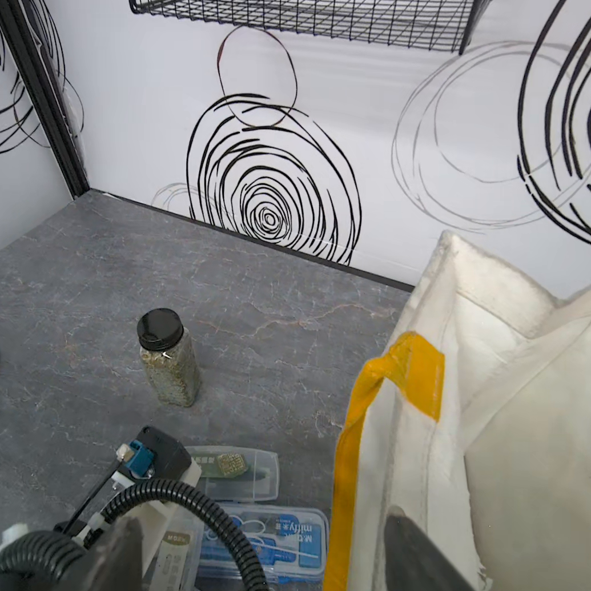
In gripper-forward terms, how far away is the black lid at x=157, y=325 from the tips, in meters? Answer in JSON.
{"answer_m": 0.258}
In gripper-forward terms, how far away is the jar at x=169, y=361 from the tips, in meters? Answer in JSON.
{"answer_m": 0.251}
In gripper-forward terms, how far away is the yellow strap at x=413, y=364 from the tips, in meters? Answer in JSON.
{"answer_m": 0.107}
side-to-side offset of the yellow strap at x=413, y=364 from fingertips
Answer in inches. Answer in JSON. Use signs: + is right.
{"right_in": 3.0}
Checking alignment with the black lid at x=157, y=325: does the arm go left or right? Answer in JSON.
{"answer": "left"}
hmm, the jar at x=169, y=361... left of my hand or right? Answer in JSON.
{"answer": "left"}
